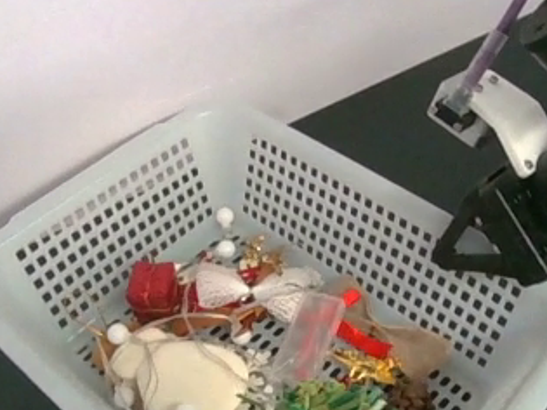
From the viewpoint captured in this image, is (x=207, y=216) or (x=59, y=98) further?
(x=207, y=216)

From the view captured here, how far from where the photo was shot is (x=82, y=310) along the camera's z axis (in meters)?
0.538

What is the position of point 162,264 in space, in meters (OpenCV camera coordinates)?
(-0.086, 0.047, 0.535)

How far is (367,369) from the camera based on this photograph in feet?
1.614

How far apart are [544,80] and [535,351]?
43.3 centimetres

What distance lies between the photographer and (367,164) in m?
0.674

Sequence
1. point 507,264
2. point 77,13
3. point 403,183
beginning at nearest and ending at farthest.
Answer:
point 507,264, point 77,13, point 403,183

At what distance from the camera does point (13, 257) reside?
18.97 inches

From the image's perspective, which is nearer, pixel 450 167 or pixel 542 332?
pixel 542 332

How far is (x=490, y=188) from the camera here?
1.247 ft

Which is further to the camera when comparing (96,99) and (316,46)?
(316,46)

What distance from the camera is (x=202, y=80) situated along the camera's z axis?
2.047 ft

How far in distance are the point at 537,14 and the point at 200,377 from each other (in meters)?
0.311

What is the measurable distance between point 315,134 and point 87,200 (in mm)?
273

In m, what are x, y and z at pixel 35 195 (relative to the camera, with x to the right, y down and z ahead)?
(-0.200, -0.007, 0.589)

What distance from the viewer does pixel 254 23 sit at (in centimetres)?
62.2

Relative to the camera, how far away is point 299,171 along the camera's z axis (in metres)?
0.539

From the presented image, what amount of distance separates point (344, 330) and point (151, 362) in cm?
14.5

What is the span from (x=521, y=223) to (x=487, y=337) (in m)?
0.126

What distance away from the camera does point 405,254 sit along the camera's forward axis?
498 mm

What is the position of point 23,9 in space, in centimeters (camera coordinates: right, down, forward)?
(-17.4, -13.5, 49.8)

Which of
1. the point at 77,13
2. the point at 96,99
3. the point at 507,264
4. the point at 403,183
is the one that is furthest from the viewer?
the point at 403,183

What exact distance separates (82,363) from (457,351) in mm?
284
